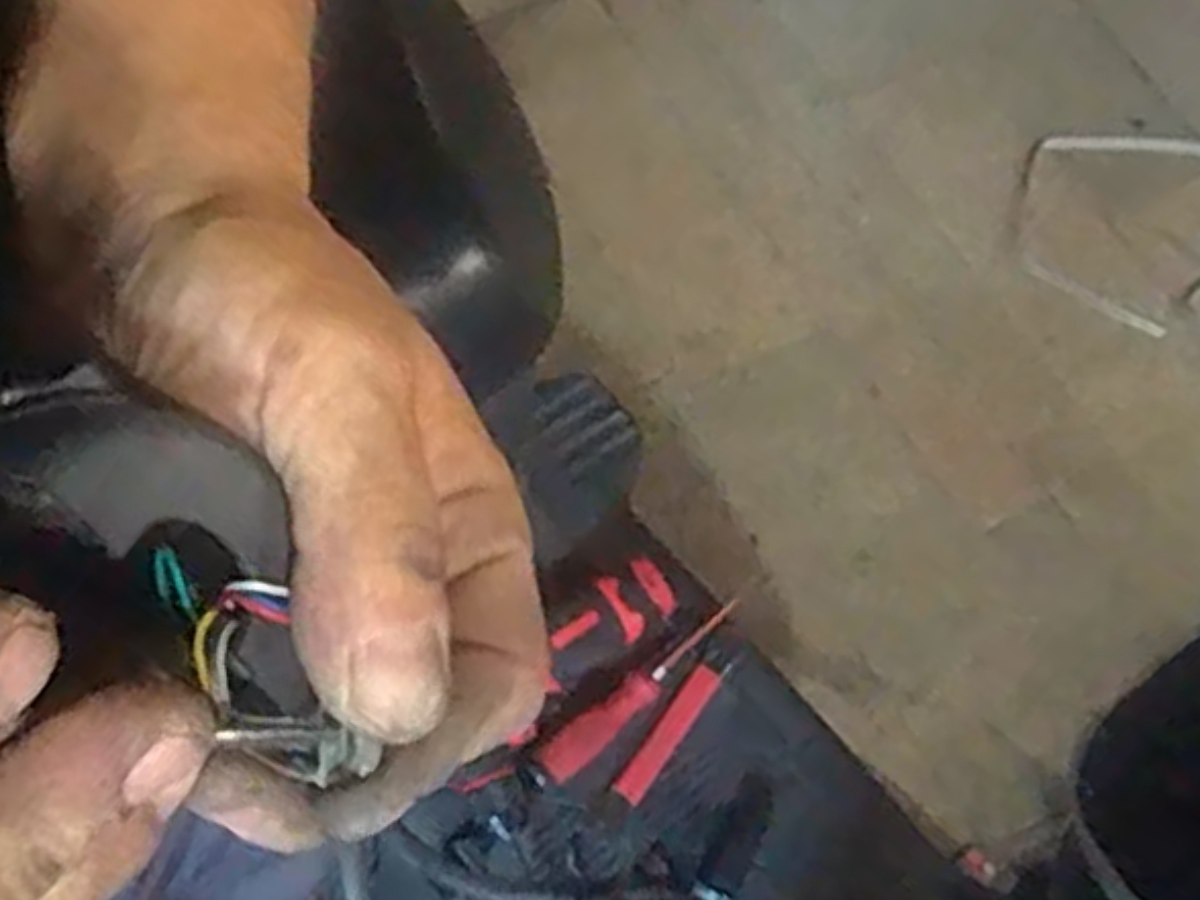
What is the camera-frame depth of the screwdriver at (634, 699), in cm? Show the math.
Opposite edges: (545, 773), (738, 599)
Actual span across the line of sight ≈ 18.2 cm
Apparent span = √((738 − 545)² + (773 − 599)²) = 260 px
Focal length ≈ 1290 px
Distance from the camera = focal length × actual span / apparent span = 1290 × 18.2 / 260 = 90.3 cm
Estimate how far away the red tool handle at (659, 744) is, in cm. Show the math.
Opposite edges: (713, 670), (622, 799)
Actual span across the line of sight ≈ 11.2 cm
Apparent span = √((713 − 622)² + (799 − 670)²) = 158 px
Distance from the camera = focal length × actual span / apparent span = 1290 × 11.2 / 158 = 91.4 cm
